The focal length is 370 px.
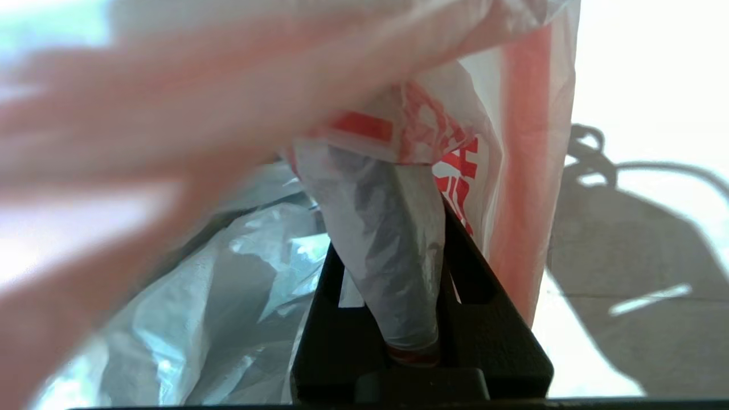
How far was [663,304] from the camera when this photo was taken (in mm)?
284

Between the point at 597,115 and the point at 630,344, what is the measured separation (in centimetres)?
18.9

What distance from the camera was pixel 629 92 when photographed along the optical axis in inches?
10.01

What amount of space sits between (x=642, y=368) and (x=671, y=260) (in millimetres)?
93

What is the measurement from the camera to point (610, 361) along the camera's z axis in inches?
12.01

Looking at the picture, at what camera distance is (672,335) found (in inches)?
11.23

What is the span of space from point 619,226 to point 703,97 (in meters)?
0.10

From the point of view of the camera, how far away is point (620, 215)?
28.3 centimetres

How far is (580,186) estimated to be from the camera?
0.29 metres

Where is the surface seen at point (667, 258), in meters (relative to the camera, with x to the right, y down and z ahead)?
(0.233, 0.040, 0.279)

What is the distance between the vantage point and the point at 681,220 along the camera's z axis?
0.27 metres

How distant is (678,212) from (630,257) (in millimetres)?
46

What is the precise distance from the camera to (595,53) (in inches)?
9.97

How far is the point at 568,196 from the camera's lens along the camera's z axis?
29.4 cm

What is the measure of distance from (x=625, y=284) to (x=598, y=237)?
0.04 metres

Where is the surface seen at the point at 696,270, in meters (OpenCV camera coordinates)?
(0.252, 0.049, 0.274)

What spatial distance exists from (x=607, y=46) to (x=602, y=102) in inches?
1.45

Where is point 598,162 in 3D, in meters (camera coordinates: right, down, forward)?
(0.177, -0.033, 0.276)
